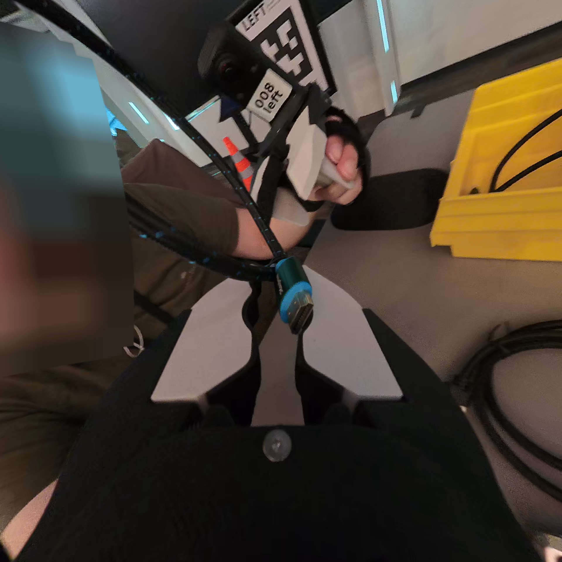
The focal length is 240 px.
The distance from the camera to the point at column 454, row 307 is 0.26 meters.
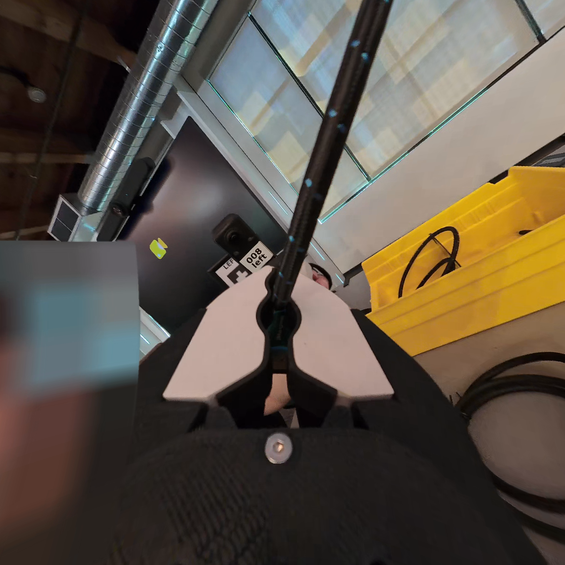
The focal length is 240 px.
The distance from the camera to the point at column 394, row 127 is 2.37 meters.
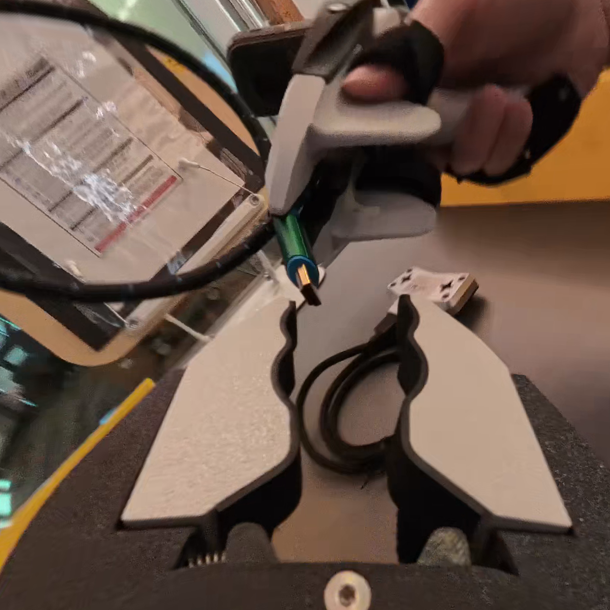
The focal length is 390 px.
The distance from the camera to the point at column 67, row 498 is 0.07 meters.
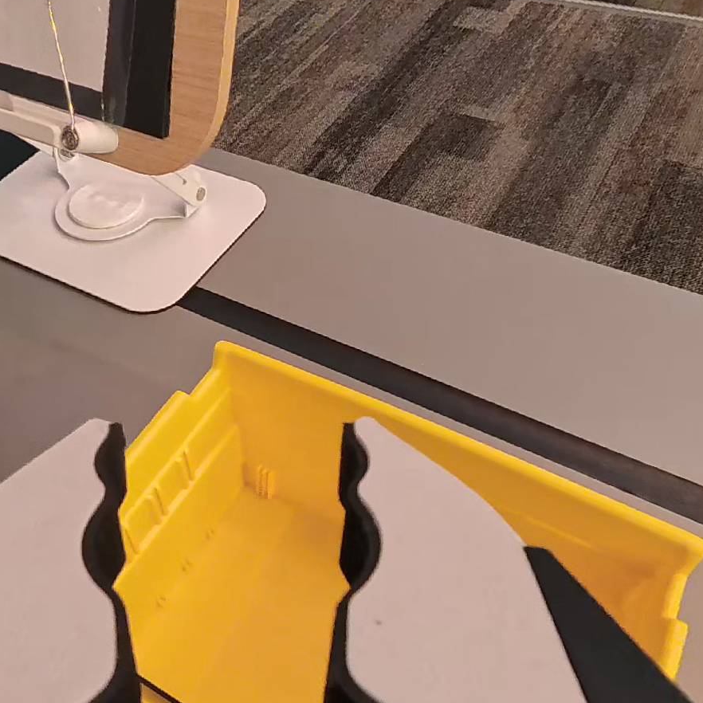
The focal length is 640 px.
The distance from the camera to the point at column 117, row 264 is 0.48 meters.
